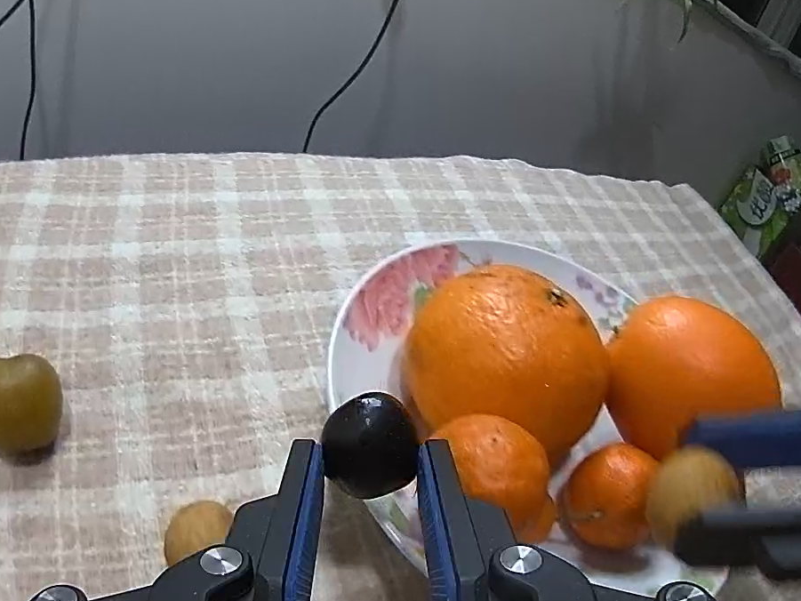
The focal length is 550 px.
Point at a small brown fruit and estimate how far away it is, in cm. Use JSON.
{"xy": [13, 397], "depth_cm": 13.8}
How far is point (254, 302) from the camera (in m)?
0.223
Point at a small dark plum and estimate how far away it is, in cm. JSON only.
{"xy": [369, 437], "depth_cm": 11.7}
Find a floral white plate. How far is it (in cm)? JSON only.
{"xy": [373, 321], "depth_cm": 19.7}
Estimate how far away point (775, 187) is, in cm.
67.1
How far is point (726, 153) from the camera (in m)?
0.680
